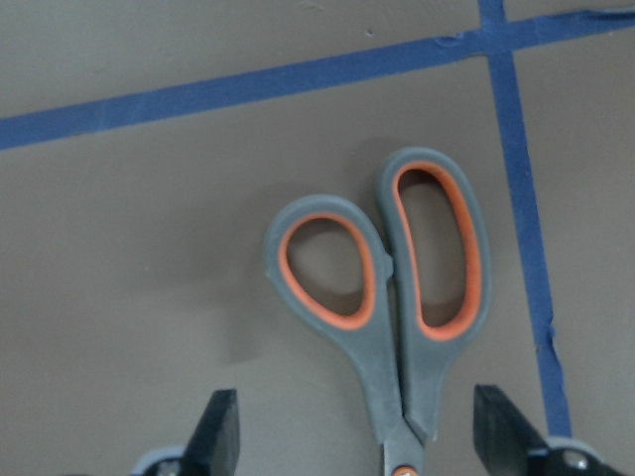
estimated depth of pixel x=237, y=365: 0.167 m
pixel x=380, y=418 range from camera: 0.166 m
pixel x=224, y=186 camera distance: 0.161 m
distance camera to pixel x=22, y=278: 0.156 m
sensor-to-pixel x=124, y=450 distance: 0.165 m
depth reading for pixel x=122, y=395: 0.163 m
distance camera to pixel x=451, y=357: 0.165 m
